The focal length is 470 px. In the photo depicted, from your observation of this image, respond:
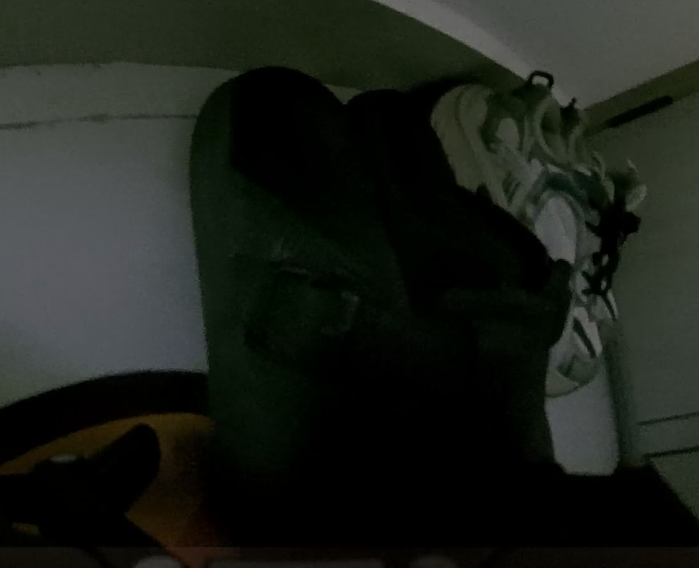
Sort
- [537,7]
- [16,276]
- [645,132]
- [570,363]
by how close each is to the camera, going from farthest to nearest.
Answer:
[645,132] → [570,363] → [537,7] → [16,276]

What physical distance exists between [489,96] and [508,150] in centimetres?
4.9

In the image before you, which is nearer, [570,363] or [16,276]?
[16,276]

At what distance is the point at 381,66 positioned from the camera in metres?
0.26

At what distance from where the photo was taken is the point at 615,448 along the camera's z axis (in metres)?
0.49

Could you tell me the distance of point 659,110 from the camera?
42.2cm

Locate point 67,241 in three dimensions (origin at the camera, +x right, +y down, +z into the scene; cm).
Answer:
(-9.3, -1.6, 13.5)

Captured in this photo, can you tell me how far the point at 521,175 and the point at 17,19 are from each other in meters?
0.32

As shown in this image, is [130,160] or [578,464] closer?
[130,160]

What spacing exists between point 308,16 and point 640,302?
1.569ft

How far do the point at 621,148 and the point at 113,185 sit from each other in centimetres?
52.7

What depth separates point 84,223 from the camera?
0.461ft

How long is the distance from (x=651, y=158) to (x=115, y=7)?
1.739ft

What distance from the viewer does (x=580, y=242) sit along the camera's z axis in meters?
0.31

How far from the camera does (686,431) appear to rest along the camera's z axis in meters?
0.44

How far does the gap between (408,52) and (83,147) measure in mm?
196

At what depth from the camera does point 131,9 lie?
142 millimetres

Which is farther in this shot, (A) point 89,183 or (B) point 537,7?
(B) point 537,7

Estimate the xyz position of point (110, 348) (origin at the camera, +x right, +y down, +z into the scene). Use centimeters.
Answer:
(-7.7, 2.0, 13.6)

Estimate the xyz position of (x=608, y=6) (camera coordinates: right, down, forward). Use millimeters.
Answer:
(206, -217, 274)

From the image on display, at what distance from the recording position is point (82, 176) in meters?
0.14

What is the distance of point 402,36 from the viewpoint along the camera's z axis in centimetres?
24.1

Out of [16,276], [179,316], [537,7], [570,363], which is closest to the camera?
[16,276]
